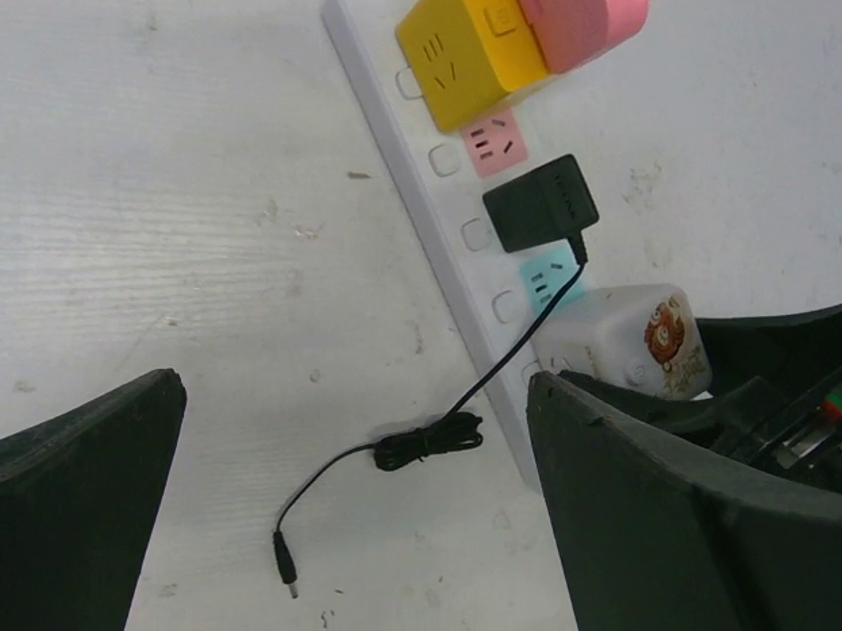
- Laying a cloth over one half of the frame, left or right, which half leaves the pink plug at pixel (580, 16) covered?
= right
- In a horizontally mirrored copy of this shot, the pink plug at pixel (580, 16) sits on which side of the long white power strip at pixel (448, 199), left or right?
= left
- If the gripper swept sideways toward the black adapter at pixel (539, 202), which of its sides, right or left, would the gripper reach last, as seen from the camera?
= right
